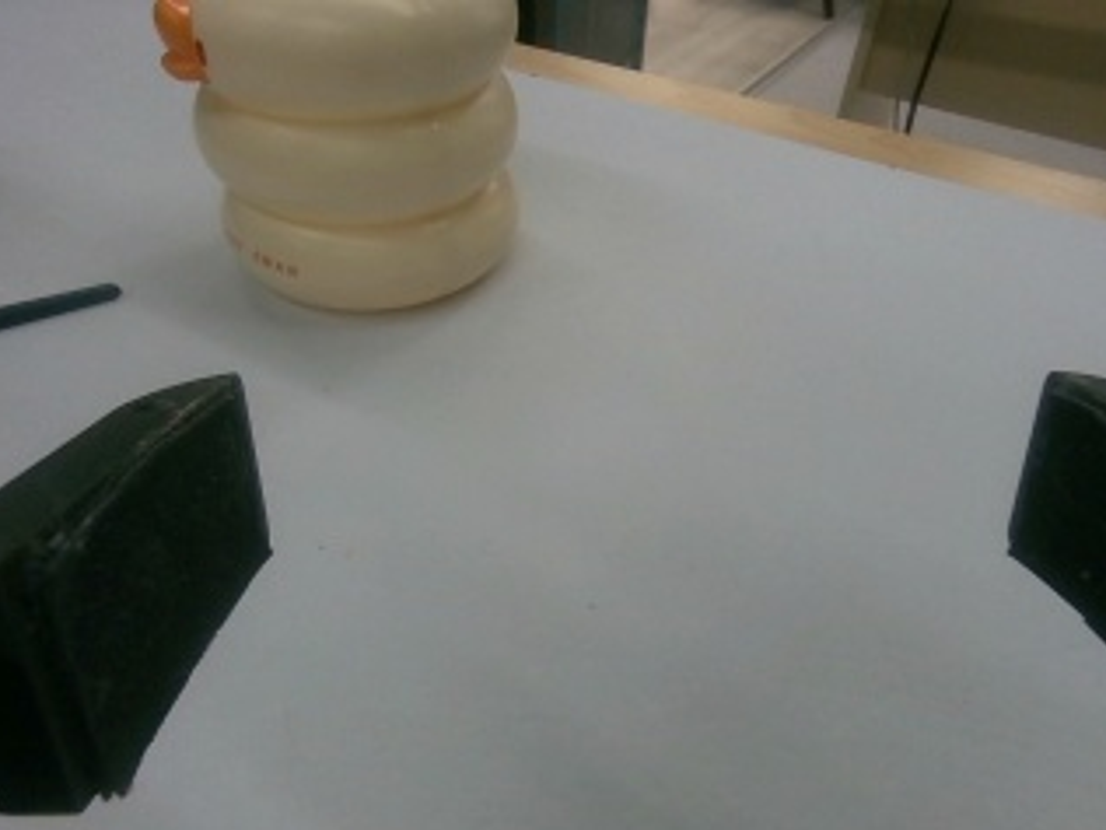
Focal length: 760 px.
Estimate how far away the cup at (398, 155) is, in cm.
22.9
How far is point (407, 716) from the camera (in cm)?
15.7
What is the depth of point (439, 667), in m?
0.17
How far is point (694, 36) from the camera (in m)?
2.75
